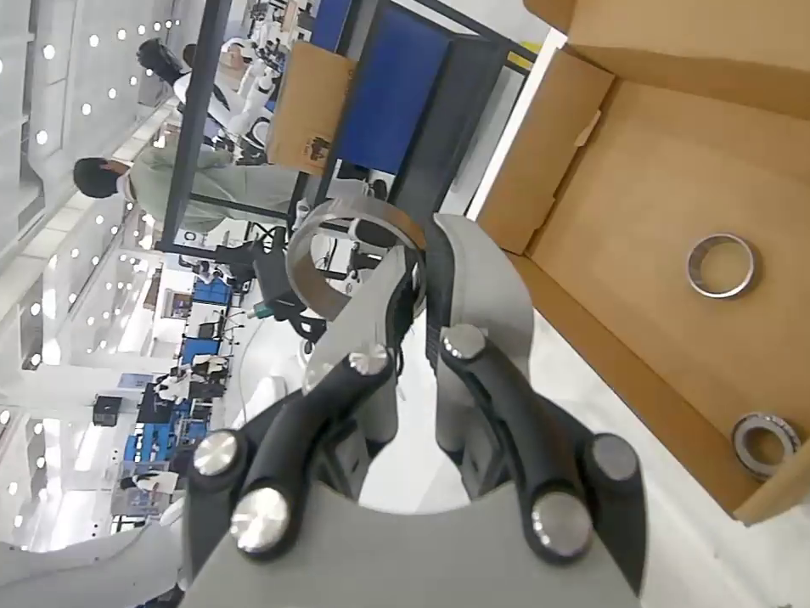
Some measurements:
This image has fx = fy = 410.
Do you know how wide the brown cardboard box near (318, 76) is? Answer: Close to 16.4 cm.
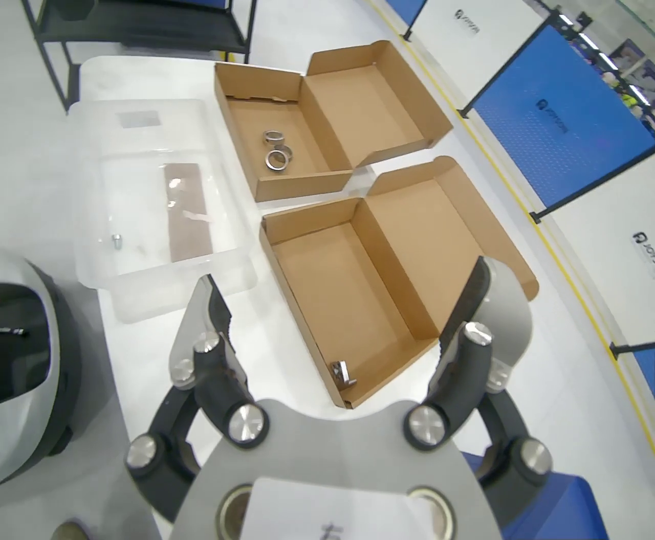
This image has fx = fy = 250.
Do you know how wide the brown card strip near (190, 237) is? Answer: Close to 6.2 cm.
